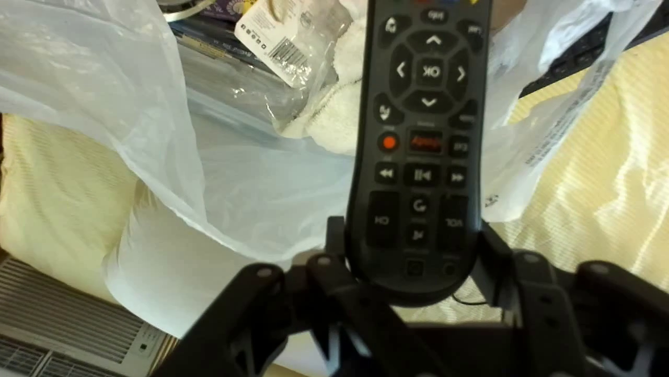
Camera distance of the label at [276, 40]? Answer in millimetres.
around 274 millimetres

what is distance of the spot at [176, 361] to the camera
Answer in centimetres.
around 8.3 centimetres

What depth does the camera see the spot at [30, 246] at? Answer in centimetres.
around 86.8 centimetres

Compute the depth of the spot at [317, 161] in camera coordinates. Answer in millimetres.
around 386 millimetres

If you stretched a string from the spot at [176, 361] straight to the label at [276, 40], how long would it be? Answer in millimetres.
around 240 millimetres

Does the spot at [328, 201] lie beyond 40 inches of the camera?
nope

